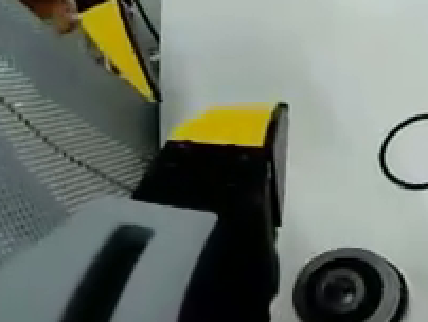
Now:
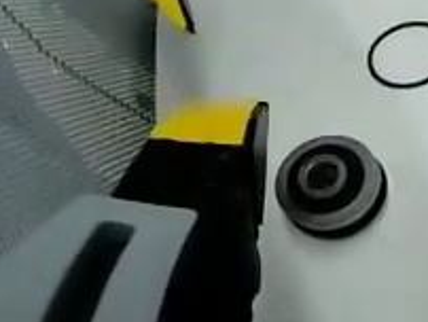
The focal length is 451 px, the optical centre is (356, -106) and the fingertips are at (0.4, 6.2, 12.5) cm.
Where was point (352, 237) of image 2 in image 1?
out of view
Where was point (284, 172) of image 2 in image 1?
[301, 284]
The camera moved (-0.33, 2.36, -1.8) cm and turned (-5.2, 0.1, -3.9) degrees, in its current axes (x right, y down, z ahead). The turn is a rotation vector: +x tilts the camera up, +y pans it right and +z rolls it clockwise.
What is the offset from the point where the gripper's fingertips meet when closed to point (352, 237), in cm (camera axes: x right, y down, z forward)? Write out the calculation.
In image 1: out of view, so can't triangulate
Depth by eye ≈ 13.4 cm
Right of the camera ≈ -0.1 cm
Down from the camera ≈ 12.9 cm
Offset = (right, down, depth) - fingertips = (-0.1, 12.9, 13.4) - (0.4, 6.2, 12.5) = (-0.5, 6.7, 0.9) cm
If I closed now, would that point be between the fingertips? no
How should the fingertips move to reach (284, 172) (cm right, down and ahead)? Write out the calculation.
In image 1: (301, 284)
Lens distortion: too large to triangulate
Depth by eye ≈ 15.1 cm
Right of the camera ≈ -2.8 cm
Down from the camera ≈ 10.9 cm
Offset = (right, down, depth) - fingertips = (-2.8, 10.9, 15.1) - (0.4, 6.2, 12.5) = (-3.2, 4.7, 2.6) cm
If I closed now, would that point be between the fingertips? no
